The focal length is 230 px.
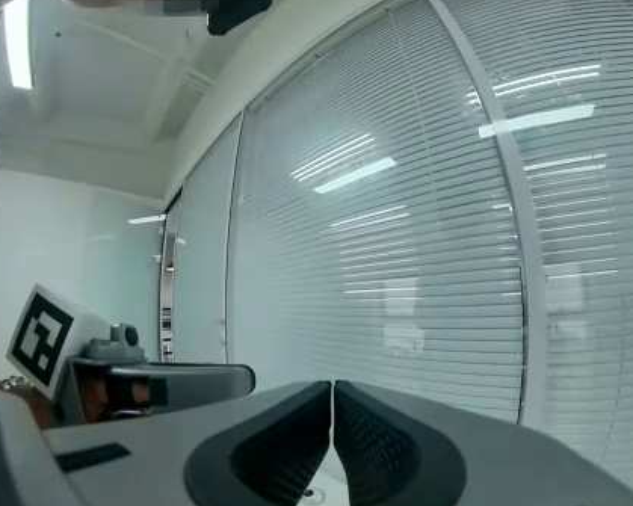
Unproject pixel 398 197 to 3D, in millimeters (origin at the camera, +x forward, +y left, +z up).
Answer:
(522, -193, 137)

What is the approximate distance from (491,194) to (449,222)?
4.13 inches

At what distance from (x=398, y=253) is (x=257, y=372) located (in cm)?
67.9

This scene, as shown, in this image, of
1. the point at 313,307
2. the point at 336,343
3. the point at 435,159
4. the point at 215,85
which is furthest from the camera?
the point at 215,85

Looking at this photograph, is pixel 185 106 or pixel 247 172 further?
pixel 185 106

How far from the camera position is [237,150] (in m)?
1.187

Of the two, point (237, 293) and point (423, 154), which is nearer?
point (423, 154)

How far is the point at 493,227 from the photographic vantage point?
36.7 cm

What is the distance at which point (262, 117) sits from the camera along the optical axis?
1.097 metres

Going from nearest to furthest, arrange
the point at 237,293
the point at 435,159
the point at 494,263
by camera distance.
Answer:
the point at 494,263 < the point at 435,159 < the point at 237,293

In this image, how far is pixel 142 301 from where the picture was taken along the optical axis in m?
2.293

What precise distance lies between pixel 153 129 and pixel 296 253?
313.3 centimetres

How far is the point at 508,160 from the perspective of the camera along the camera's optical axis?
34.4cm

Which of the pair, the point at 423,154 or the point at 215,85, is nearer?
the point at 423,154

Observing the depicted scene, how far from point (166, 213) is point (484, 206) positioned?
320.2 centimetres

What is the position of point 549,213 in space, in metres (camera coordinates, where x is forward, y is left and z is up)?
(0.293, -0.417, 0.083)

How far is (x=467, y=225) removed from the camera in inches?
15.90

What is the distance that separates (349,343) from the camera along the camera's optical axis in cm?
55.0

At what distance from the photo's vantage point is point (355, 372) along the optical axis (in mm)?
523

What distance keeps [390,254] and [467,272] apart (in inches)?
7.02

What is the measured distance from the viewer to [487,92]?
388 millimetres

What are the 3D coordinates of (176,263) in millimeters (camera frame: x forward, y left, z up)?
(1754, 1159, -70)

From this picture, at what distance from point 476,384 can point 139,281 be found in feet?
10.103
